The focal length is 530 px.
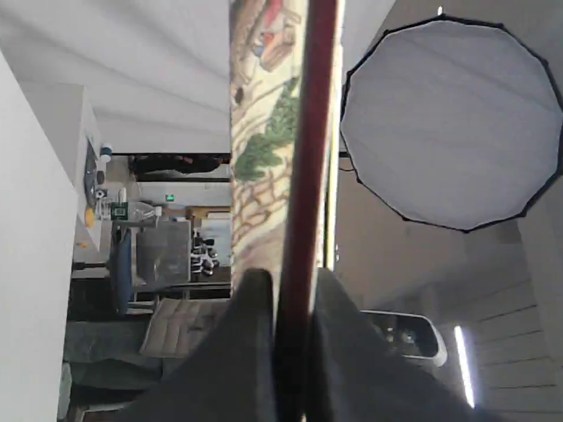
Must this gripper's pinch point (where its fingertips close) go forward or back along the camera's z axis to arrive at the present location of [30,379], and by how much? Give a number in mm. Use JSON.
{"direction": "forward", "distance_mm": 423}

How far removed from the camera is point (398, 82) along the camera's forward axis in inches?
85.99

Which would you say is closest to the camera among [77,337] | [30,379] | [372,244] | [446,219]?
[30,379]

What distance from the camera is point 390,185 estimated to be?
83.02 inches

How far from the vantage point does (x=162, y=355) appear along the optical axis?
2.763 meters

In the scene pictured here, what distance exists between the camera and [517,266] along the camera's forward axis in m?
4.538

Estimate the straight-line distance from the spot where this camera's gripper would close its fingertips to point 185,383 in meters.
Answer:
0.053

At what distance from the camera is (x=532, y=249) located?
417.6 centimetres

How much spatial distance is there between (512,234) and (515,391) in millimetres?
1363

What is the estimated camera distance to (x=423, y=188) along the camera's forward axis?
2.117m

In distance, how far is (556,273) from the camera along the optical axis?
401.3 centimetres

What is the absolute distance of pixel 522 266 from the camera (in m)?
4.492

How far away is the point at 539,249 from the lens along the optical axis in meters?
4.126

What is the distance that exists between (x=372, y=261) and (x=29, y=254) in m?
4.881

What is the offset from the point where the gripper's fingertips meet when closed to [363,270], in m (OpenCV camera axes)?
(0.816, 0.566, 5.172)

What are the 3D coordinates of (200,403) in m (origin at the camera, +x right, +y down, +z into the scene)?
(-0.010, 0.023, 0.066)

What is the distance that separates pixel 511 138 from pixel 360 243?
3064mm

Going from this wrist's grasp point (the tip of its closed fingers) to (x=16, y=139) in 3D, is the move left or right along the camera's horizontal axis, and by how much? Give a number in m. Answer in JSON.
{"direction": "left", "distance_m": 0.240}

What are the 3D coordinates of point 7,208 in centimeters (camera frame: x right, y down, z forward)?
(-23.5, -0.3, 45.5)

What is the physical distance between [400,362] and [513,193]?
7.416 ft

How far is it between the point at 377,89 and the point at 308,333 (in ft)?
7.123

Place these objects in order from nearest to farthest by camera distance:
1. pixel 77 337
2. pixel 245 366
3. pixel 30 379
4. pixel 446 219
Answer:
1. pixel 245 366
2. pixel 30 379
3. pixel 446 219
4. pixel 77 337

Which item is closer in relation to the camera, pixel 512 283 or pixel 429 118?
pixel 429 118

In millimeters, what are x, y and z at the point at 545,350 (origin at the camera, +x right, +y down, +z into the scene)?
(2134, 1123, 4406)

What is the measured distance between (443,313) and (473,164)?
3.409 metres

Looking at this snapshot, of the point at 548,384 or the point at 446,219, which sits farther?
the point at 548,384

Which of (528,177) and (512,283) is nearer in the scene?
(528,177)
